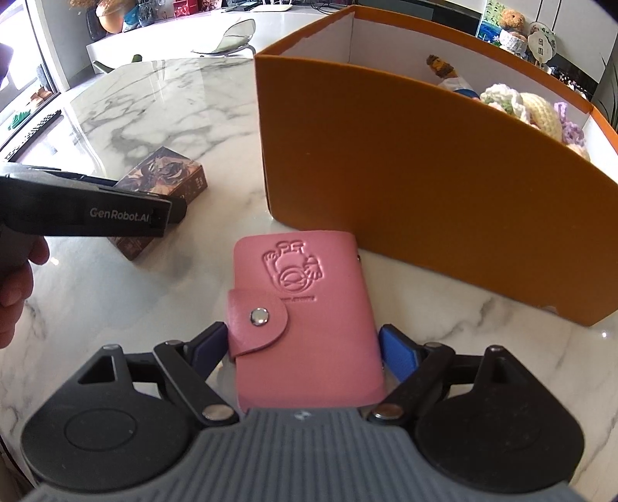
[request] Measure the spot at pixel column 264, row 316 to the pink wallet at column 305, row 321, straight line.
[reply] 18mm
[request] depth of the orange container at column 406, row 185
[A] 132mm [B] 32mm [C] 82mm [D] 51mm
[reply] A
[request] Depth to the pink wallet at column 305, row 321, please.
[A] 36mm [B] 66mm [C] 124mm [D] 19mm
[reply] C
[request] Estimate the distance between the camera and the spot at pixel column 438, row 138.
[A] 59mm [B] 104mm
[reply] B
[request] So how far away from us is the spot at pixel column 385, row 177 in this picture?
[A] 841mm [B] 133mm [C] 246mm [D] 454mm
[reply] B
[request] Guess how far the spot at pixel column 299, row 362 is from the lens.
[A] 114mm [B] 328mm [C] 193mm
[reply] A
[request] Depth to the spot at pixel column 420, row 73, please.
[A] 119mm [B] 238mm
[reply] B
